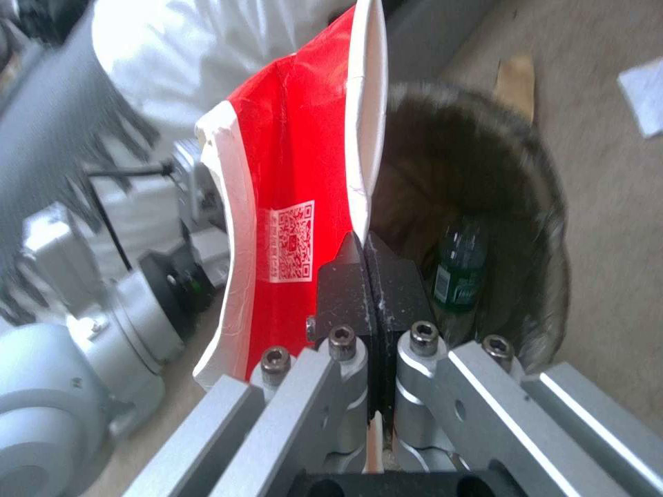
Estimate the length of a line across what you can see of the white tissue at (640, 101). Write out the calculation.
Actual span ≈ 12.0 cm
Edges: (640, 66), (640, 130)
Span in the image = 130 − 66 = 64 px
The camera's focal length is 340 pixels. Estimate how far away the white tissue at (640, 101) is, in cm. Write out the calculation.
Depth = focal length × actual span ÷ span in the image = 340 × 12.0 ÷ 64 = 63.8 cm
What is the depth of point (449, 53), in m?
0.934
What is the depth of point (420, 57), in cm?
89.1
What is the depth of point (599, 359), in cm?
54.5
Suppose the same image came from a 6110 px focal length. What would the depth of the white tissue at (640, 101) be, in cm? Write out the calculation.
Depth = focal length × actual span ÷ span in the image = 6110 × 12.0 ÷ 64 = 1145.6 cm
